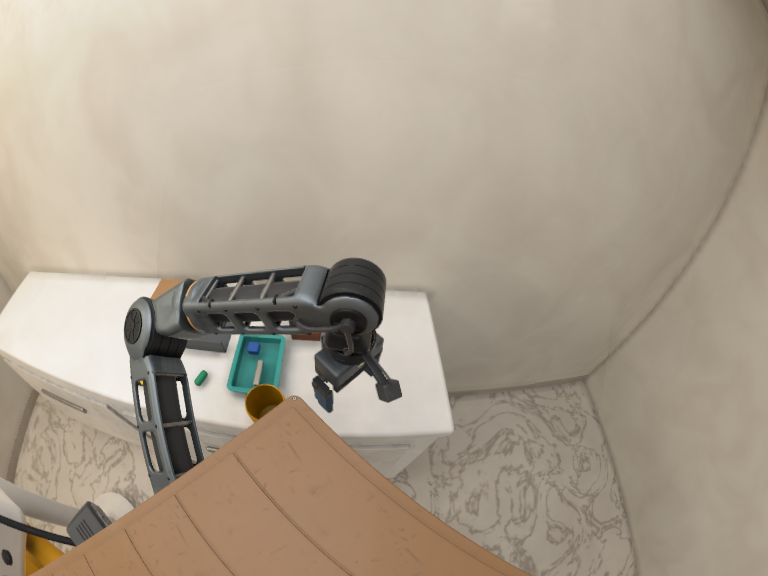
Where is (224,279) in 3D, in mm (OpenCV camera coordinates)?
(-223, -12, 363)

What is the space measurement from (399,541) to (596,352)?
2062mm

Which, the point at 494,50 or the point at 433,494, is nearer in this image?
the point at 494,50

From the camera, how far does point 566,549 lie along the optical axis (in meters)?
0.996

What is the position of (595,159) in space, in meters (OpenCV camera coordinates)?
(0.684, -0.415, 0.697)

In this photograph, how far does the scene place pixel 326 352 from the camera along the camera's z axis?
38.5 cm

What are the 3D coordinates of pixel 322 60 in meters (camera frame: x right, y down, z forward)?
(-0.142, -0.526, 0.515)

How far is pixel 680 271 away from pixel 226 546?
87.15 inches

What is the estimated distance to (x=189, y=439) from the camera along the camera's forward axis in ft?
2.482

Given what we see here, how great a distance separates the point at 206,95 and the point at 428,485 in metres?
1.926

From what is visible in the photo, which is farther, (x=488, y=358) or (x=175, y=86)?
(x=488, y=358)

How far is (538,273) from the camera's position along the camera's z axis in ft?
3.424

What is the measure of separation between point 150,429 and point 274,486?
0.236 metres

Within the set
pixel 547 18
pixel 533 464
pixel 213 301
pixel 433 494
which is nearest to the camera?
pixel 213 301

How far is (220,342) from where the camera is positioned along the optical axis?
73.3 centimetres

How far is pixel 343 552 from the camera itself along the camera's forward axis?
19.6cm

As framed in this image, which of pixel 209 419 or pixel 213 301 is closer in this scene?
pixel 213 301

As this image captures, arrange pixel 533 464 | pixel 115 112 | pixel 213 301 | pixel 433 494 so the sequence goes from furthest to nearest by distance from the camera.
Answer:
pixel 533 464 → pixel 433 494 → pixel 115 112 → pixel 213 301

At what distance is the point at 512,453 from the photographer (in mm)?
1510

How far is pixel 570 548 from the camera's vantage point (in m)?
0.996

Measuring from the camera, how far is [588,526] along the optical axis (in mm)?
1086

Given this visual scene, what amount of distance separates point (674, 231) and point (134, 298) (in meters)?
2.434

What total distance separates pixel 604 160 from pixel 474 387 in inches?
58.62
